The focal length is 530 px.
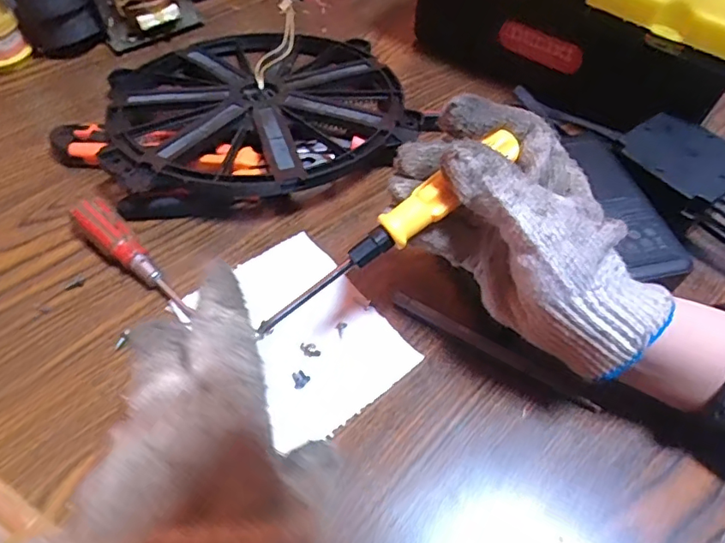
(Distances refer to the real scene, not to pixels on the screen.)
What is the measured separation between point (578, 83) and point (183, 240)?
0.351 metres

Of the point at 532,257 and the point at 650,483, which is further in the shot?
the point at 650,483

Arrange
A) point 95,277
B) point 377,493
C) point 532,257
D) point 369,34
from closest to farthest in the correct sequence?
point 532,257
point 377,493
point 95,277
point 369,34

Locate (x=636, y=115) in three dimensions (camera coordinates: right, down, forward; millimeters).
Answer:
(229, -131, 443)

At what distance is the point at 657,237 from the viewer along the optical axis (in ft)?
1.093

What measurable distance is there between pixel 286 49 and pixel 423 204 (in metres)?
0.299

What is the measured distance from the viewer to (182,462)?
5.46 inches

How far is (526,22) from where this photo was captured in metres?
0.448

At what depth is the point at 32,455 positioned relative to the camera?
28.9 cm

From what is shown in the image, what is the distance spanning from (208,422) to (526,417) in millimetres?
223

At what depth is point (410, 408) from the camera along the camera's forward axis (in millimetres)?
315

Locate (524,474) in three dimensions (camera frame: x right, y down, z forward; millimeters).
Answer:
(91, 115, 299)

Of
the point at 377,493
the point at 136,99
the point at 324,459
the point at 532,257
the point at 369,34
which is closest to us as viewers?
the point at 324,459

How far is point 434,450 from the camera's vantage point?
0.993 ft

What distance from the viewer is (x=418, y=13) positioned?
52.8 centimetres

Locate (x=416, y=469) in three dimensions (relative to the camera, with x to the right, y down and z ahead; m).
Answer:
(0.030, 0.111, 0.296)

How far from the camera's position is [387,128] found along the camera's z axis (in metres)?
0.413

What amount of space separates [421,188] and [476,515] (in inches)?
7.01

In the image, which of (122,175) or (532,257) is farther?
(122,175)

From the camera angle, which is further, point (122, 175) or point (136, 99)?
point (136, 99)

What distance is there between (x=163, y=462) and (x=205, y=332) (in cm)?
4.9

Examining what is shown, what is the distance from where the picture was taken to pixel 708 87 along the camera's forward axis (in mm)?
374

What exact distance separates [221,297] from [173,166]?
21.2cm
